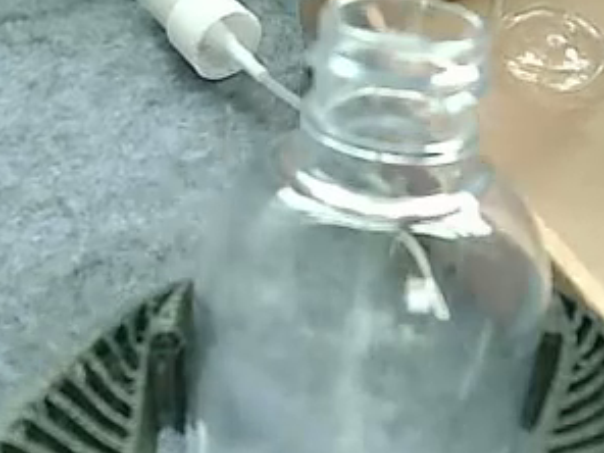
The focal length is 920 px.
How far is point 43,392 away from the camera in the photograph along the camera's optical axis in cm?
10.2

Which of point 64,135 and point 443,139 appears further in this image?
point 64,135

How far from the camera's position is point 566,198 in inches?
9.54

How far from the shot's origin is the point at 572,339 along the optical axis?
0.375ft

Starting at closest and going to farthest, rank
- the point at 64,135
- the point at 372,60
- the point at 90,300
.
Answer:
the point at 372,60
the point at 90,300
the point at 64,135

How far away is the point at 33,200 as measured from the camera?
24.5 cm

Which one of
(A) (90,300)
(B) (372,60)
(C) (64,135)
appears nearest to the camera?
(B) (372,60)

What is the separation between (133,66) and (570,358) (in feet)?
0.625

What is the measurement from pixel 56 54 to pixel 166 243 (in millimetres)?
78

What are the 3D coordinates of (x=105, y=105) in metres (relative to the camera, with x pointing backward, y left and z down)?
(-0.263, 0.056, -0.035)

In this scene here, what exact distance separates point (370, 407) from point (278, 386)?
0.036 ft

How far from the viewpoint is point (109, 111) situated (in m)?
0.262

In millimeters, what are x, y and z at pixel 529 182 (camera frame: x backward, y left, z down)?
(-245, -61, -12)

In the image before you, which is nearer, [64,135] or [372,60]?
[372,60]

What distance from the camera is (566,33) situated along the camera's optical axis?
0.804 feet

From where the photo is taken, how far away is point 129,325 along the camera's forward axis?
116 mm

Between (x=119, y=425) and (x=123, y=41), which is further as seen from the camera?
(x=123, y=41)

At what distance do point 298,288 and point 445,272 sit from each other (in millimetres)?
17

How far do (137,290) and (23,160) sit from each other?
0.054 metres

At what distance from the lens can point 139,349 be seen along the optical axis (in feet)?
0.368

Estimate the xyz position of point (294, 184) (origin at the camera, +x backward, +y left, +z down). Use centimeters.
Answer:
(-10.6, 0.1, -0.5)

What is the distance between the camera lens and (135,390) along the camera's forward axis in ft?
0.348
